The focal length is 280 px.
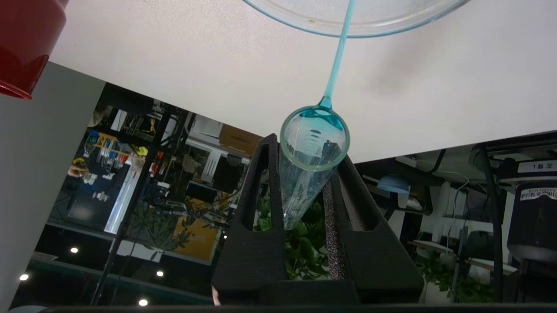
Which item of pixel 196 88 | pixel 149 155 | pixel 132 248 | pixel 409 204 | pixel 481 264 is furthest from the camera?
pixel 132 248

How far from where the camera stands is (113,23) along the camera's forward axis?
25.0 centimetres

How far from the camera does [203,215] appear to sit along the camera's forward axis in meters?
3.00

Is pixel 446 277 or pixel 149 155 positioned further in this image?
pixel 446 277

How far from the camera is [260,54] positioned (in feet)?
0.74

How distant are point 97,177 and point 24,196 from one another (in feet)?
10.78

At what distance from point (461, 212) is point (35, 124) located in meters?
3.58

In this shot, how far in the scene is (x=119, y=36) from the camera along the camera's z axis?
27.5 cm

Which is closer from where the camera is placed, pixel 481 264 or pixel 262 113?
pixel 262 113

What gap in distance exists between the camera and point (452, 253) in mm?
3028

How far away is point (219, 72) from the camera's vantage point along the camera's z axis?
286 millimetres

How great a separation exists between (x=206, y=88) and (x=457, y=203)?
3.48 meters

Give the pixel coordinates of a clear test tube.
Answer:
(304,182)

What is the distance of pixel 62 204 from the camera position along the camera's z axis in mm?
3447

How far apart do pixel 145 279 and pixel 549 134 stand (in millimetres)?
4124

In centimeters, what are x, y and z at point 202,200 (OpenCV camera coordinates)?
(-76.2, 47.5, 290.8)

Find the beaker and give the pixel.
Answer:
(300, 27)

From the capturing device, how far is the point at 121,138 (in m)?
1.94

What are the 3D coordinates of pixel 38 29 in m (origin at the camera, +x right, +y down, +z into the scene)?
(-0.151, -0.080, 0.178)
